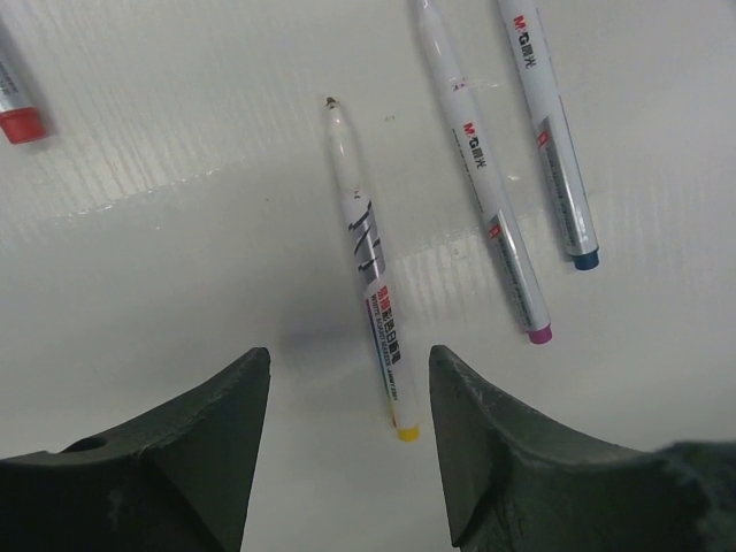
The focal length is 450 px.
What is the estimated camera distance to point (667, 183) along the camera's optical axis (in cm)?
16.7

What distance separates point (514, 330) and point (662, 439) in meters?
0.105

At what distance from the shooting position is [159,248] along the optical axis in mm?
146

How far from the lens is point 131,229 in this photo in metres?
0.143

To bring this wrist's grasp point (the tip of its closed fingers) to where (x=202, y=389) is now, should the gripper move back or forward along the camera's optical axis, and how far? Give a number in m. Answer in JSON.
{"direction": "back", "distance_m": 0.044}

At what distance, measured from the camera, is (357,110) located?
142 millimetres

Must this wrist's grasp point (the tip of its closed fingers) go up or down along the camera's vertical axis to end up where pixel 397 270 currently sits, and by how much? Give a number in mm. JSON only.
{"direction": "up", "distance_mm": 28}

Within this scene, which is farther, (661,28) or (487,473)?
(661,28)

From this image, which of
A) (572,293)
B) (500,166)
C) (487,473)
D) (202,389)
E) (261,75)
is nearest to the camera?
(487,473)

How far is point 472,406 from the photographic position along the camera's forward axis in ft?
0.300

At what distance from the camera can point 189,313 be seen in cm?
15.5

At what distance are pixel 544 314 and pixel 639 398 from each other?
0.076 meters

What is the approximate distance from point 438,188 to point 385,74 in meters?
0.040

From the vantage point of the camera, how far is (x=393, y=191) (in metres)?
0.152

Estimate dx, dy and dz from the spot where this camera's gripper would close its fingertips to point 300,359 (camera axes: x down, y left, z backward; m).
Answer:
(0.005, 0.019, -0.019)

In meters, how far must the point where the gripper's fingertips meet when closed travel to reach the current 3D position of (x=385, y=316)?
0.020

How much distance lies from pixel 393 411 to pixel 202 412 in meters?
0.099

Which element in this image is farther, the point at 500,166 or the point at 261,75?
the point at 500,166

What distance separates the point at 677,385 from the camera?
0.661 ft

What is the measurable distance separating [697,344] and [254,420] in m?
0.190

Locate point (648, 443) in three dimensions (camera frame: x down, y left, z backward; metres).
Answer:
(0.078, -0.131, -0.211)

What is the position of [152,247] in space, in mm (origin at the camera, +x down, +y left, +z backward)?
(-11, 72, -146)

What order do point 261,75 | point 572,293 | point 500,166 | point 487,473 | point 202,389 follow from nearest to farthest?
point 487,473 < point 202,389 < point 261,75 < point 500,166 < point 572,293

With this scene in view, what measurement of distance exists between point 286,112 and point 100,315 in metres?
0.093

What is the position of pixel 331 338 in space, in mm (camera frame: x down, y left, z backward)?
(22, 16, -166)

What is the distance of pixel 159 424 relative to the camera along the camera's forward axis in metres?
0.083

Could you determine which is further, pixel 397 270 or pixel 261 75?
pixel 397 270
